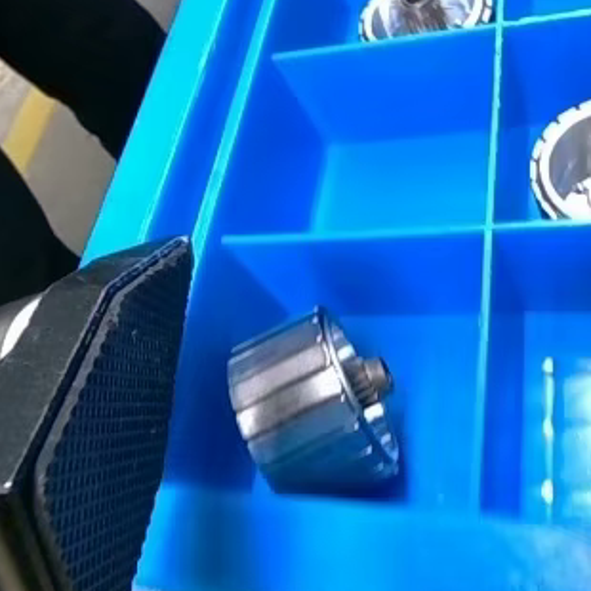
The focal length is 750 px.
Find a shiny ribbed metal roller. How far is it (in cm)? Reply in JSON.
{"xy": [317, 435], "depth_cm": 12.0}
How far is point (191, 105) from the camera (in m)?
0.15
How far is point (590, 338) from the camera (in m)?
0.14
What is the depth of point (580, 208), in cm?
14.4
